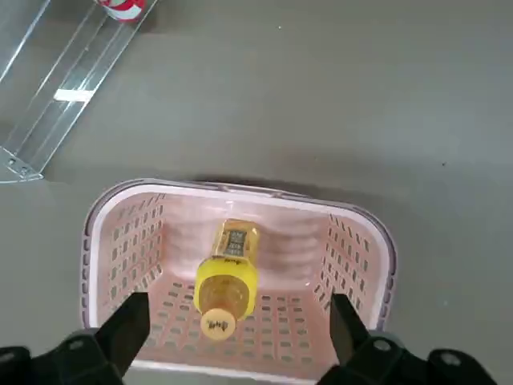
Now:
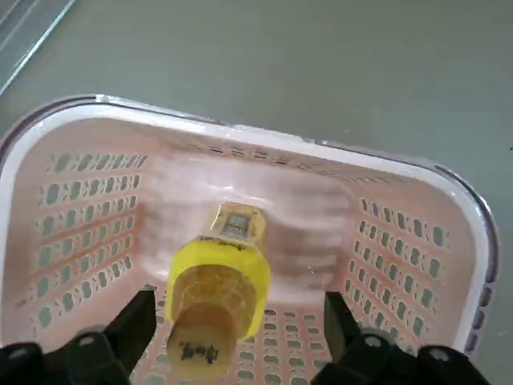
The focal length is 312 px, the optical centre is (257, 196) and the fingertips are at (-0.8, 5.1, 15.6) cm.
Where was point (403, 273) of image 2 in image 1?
[351, 268]
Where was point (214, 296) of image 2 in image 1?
[224, 294]
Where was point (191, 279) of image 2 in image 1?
[209, 284]
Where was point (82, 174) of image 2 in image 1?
[130, 216]
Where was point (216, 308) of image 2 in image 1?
[225, 301]
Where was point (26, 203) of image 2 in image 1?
[104, 244]
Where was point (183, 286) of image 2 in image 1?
[205, 289]
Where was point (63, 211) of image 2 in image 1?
[121, 243]
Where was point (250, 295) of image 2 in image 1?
[246, 292]
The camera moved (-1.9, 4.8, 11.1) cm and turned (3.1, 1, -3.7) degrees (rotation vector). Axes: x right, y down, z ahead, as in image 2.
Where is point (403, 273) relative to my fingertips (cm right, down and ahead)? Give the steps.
Same point in image 1: (351, 268)
Lens distortion: small
Without the rotation = (351, 268) rotated by (-3.1, -1, 3.7) degrees = (341, 291)
Disparity in x = 341 - 403 = -62 px
Pixels from centre = 341 - 257 = 84 px
Depth = (focal length · move right - pixels from centre · move ahead) / disparity = (312 · (-1.9) - 84 · 11.1) / (-62) = (-592.8 - 932.4) / (-62) = -1525.2 / (-62) = 24.6 cm
Right of the camera = (x - centre x) · depth / focal length = (403 - 257) · 24.6 / 312 = 11.5 cm
Down from the camera = (y - centre y) · depth / focal length = (273 - 196) · 24.6 / 312 = 6.1 cm
Offset = (right, down, depth) - fingertips = (11.5, 6.1, 24.6) - (-0.8, 5.1, 15.6) = (12.3, 1.0, 9.0) cm
Would the fingertips close on that exact spot? no
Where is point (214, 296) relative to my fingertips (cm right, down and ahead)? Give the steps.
Same point in image 1: (224, 294)
Lens distortion: small
Without the rotation = (224, 294) rotated by (-3.1, -1, 3.7) degrees = (211, 311)
Disparity in y = 311 - 296 = 15 px
Pixels from centre = 311 - 196 = 115 px
Depth = (focal length · move down - pixels from centre · move ahead) / disparity = (312 · 4.8 - 115 · 11.1) / 15 = (1497.6 - 1276.5) / 15 = 221.1 / 15 = 14.7 cm
Right of the camera = (x - centre x) · depth / focal length = (214 - 257) · 14.7 / 312 = -2.0 cm
Down from the camera = (y - centre y) · depth / focal length = (296 - 196) · 14.7 / 312 = 4.7 cm
Offset = (right, down, depth) - fingertips = (-2.0, 4.7, 14.7) - (-0.8, 5.1, 15.6) = (-1.2, -0.4, -0.9) cm
Would the fingertips close on that exact spot? yes
